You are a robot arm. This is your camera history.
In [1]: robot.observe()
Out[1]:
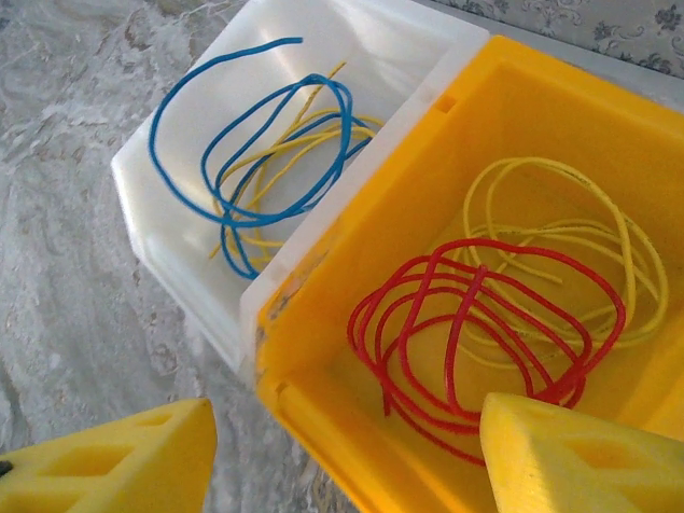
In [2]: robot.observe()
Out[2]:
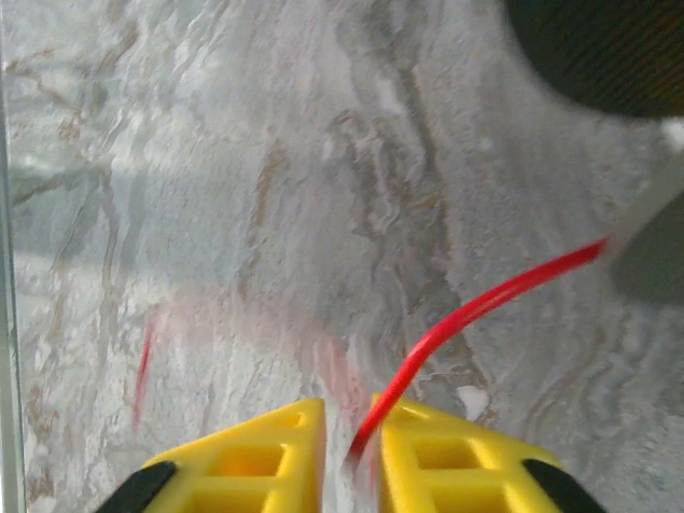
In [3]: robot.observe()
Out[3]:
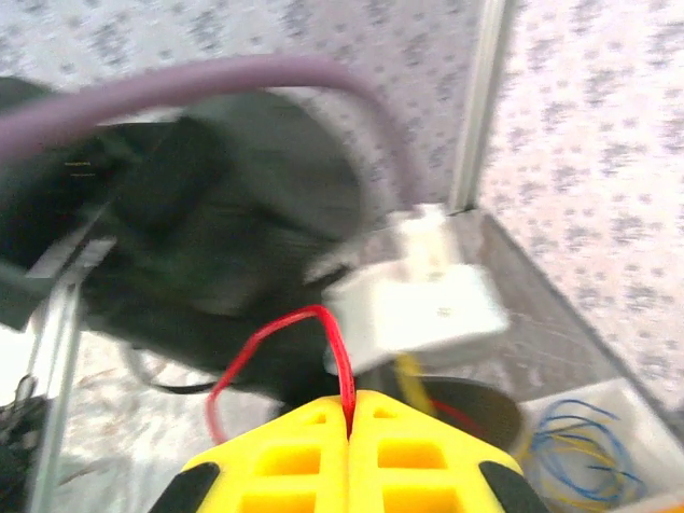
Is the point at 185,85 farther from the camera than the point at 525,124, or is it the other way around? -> point at 525,124
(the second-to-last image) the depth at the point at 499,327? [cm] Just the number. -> 27.0
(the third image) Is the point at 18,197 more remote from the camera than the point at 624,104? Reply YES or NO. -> NO
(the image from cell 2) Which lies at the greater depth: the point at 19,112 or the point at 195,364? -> point at 19,112
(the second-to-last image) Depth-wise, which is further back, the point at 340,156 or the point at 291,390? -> point at 340,156
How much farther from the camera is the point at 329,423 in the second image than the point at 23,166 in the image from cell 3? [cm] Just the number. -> 12.5
